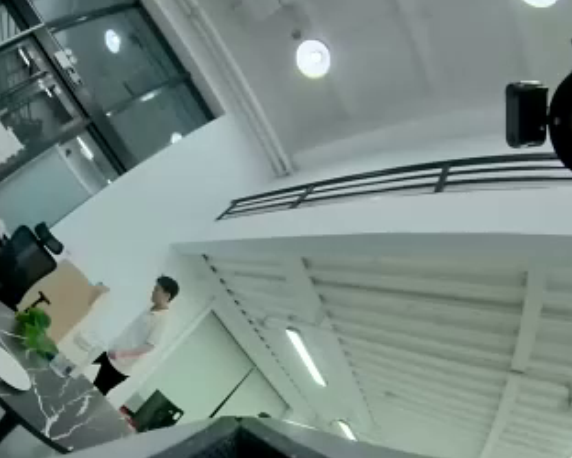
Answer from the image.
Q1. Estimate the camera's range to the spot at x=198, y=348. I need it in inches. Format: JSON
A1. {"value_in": 155.8}

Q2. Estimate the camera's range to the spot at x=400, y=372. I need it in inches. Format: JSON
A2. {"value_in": 114.6}

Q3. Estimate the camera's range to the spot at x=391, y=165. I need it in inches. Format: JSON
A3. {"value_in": 128.4}

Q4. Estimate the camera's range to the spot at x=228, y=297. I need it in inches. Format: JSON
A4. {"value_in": 168.5}

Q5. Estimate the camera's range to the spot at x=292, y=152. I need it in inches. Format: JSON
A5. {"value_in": 193.8}

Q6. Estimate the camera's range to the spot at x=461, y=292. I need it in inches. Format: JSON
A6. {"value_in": 79.3}

